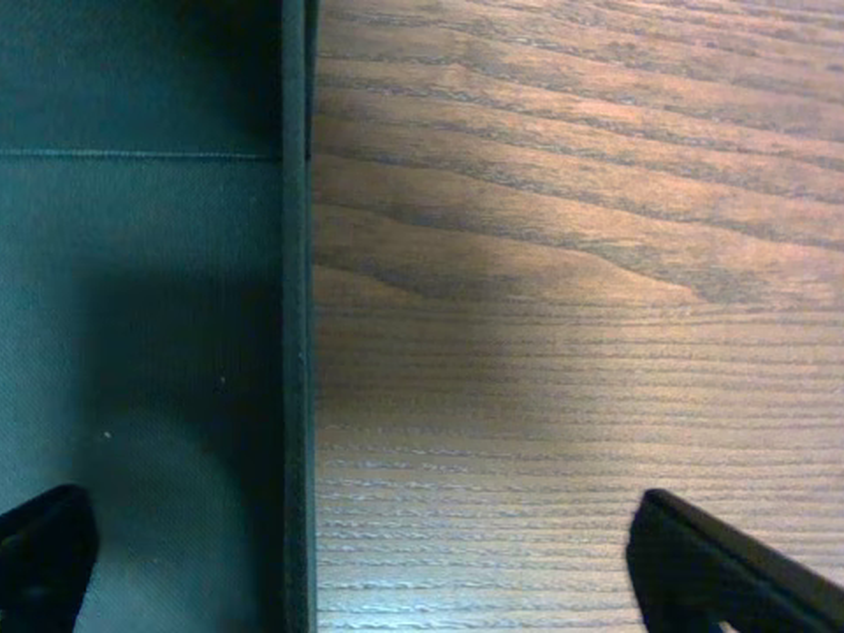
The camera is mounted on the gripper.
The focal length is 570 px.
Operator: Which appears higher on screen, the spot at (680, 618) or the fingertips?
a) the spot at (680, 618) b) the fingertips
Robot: b
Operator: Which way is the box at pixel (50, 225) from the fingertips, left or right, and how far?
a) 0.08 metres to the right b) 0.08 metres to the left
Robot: b
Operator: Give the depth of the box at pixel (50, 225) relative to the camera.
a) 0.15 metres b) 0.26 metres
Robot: a
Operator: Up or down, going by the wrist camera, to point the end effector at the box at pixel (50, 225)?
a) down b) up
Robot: b
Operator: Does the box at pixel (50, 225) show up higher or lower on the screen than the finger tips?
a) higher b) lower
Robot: a
